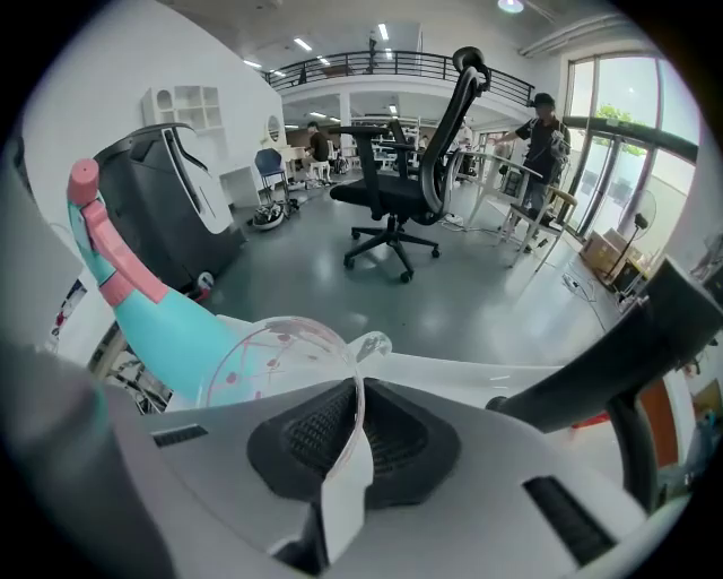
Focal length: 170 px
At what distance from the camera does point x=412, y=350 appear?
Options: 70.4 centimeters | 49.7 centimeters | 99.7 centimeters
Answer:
70.4 centimeters
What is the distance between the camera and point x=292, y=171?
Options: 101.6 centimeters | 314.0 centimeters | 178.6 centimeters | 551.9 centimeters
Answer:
314.0 centimeters
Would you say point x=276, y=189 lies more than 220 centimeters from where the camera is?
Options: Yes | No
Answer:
Yes
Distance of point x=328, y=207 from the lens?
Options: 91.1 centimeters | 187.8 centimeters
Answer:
187.8 centimeters
